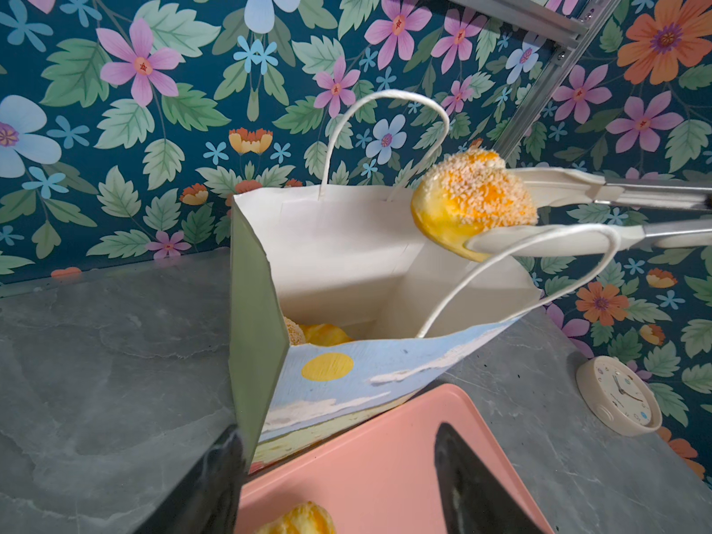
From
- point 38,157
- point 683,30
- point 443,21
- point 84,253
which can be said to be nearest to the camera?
point 38,157

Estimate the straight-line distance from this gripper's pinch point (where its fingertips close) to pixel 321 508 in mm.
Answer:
266

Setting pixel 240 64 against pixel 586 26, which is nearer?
pixel 240 64

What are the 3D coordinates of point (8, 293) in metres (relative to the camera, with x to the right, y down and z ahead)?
(-0.448, 0.031, 0.359)

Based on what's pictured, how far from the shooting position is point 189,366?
1.208 feet

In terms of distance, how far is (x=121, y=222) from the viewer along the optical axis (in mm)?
397

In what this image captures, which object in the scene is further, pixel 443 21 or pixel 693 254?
pixel 693 254

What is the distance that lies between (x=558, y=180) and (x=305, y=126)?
0.353 m

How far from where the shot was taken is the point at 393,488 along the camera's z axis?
0.359 metres

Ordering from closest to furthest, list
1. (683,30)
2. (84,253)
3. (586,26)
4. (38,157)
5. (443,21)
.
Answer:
(38,157) < (84,253) < (443,21) < (683,30) < (586,26)

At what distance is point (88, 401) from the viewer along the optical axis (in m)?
0.311

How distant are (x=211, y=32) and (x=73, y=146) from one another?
0.192 m

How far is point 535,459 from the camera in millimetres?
453

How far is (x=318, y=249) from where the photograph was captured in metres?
0.277

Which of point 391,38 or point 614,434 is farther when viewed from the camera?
point 614,434

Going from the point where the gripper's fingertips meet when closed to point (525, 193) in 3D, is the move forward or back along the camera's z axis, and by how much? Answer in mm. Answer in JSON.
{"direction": "forward", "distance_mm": 80}

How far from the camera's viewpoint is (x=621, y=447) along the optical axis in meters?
0.518

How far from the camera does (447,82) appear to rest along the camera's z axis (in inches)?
20.89

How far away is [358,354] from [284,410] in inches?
2.88

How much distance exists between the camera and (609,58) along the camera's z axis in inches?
22.55

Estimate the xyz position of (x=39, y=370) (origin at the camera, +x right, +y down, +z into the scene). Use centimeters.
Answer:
(-35.3, 10.7, 31.3)

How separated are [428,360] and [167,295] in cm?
38.2

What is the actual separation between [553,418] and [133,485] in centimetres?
59.2

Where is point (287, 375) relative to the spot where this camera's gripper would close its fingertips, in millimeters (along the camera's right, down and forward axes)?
(-32, 4, 67)

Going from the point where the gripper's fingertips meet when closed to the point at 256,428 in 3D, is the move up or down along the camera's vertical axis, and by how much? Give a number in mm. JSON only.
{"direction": "down", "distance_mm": 65}

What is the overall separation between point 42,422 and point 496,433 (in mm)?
567

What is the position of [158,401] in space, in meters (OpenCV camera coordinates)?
(-0.230, 0.146, 0.334)
